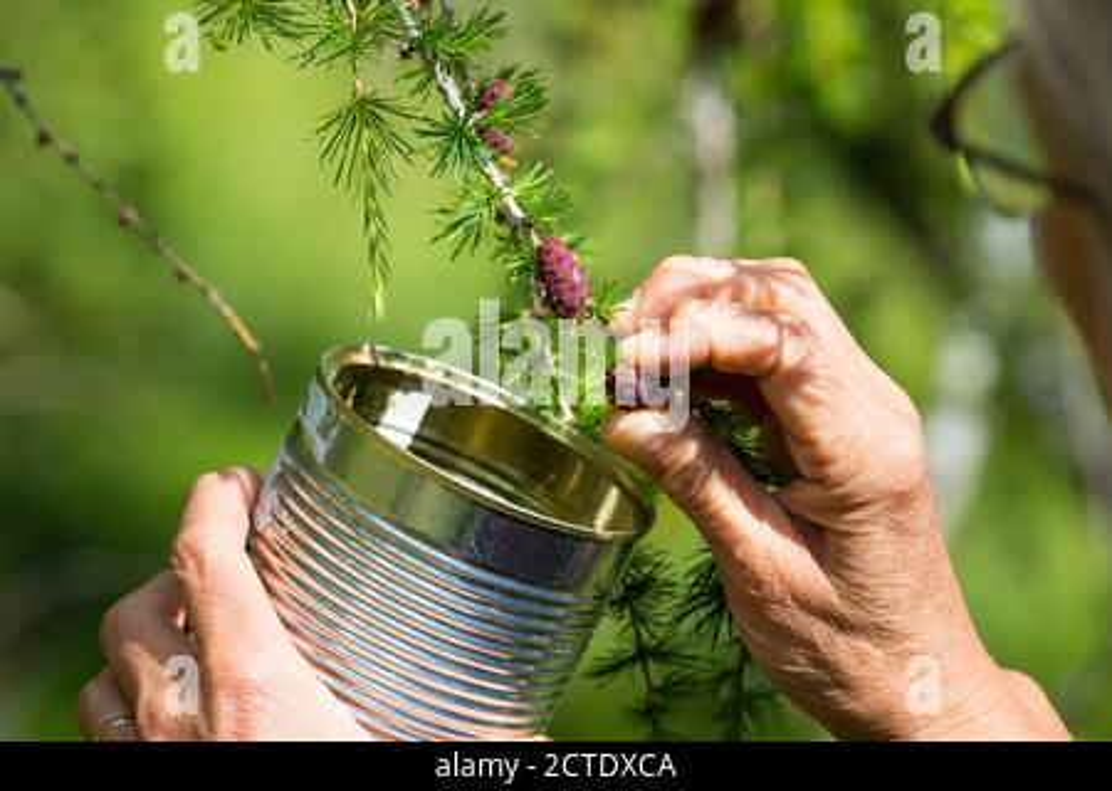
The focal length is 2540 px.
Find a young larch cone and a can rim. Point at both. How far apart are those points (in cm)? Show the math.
Young larch cone: at (562, 280), depth ≈ 67.7 cm
Can rim: at (500, 401), depth ≈ 71.2 cm
Difference across the image ≈ 3.7 cm
Depth difference = 71.2 − 67.7 = 3.5 cm
Straight-line distance = √(difference across the image² + depth difference²) = √(3.7² + 3.5²) = 5.1 cm
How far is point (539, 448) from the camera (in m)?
0.721
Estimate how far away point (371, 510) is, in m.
0.645
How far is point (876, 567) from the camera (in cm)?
69.2
